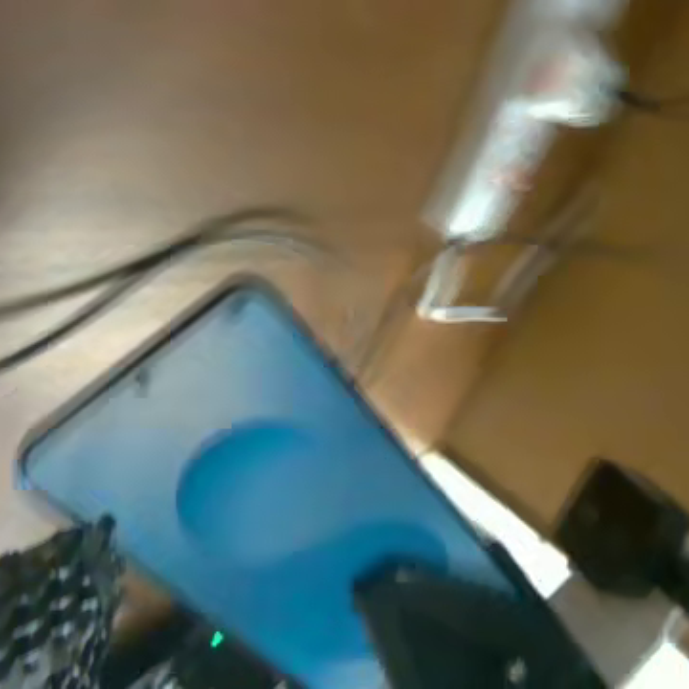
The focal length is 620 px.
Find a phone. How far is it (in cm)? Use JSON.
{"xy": [226, 446], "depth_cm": 15.8}
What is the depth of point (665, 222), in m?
0.75
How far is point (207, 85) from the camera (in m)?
0.24
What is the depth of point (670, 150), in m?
0.73
